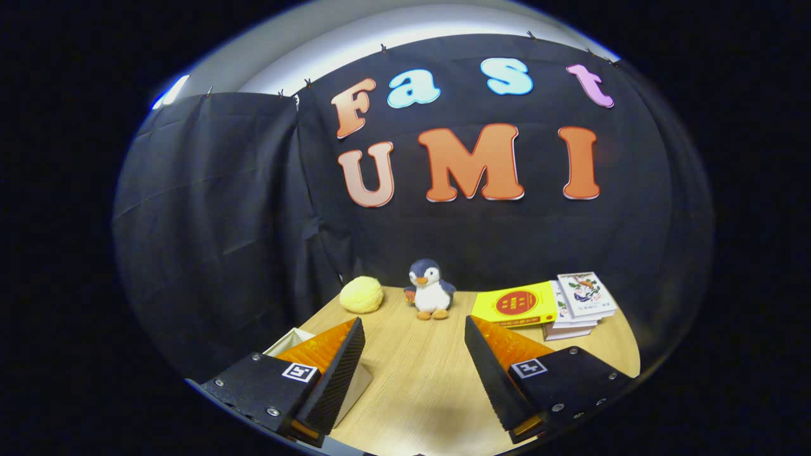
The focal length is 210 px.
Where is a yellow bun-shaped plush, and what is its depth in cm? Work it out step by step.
Pixel: (362, 293)
Edges: (339, 294), (383, 294)
Size in the image = 383 − 339 = 44 px
True size ≈ 15.5 cm
Distance = focal length × true size ÷ size in the image = 210 × 15.5 ÷ 44 = 74.0 cm
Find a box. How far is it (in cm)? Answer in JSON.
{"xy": [519, 306], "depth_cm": 50.1}
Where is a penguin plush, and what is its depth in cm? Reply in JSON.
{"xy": [432, 290], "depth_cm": 64.3}
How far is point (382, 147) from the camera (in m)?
0.797
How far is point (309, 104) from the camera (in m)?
0.890
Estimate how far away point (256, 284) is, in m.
0.781
